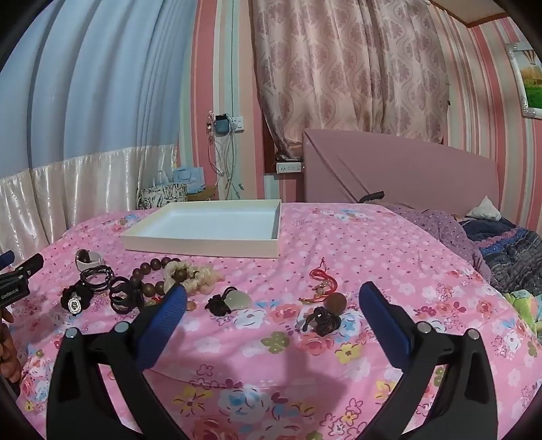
the surface at [214, 371] distance to camera (m):
0.144
the surface at [399, 207] depth from viewpoint (m):
0.926
the surface at [251, 284] vs the surface at [224, 91] nearer camera:
surface at [251, 284]
